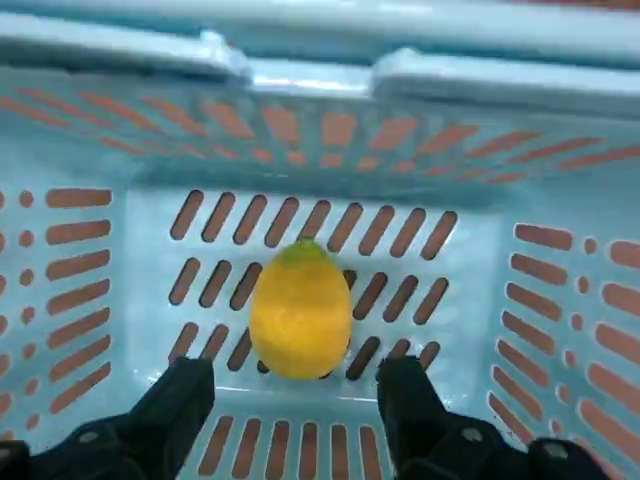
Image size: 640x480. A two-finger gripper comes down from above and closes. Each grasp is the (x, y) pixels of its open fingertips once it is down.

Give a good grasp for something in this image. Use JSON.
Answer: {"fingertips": [[236, 301], [367, 307]]}

